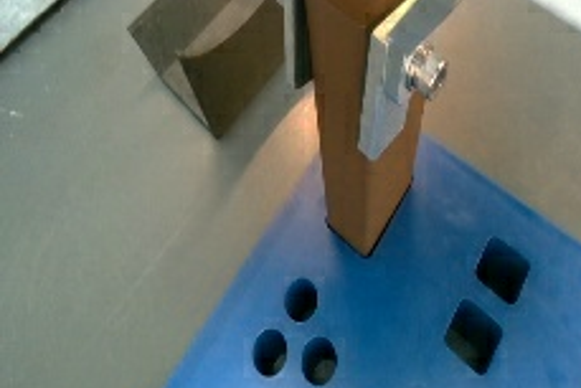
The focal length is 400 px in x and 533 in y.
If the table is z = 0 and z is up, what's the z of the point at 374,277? 4.4 cm
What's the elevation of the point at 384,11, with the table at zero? 16.9 cm
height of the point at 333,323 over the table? 4.6 cm
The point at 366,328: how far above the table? 4.5 cm
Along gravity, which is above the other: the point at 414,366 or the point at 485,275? The point at 414,366
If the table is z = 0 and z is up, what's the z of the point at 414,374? 4.7 cm
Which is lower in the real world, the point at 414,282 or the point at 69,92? The point at 69,92
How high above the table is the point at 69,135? 0.0 cm
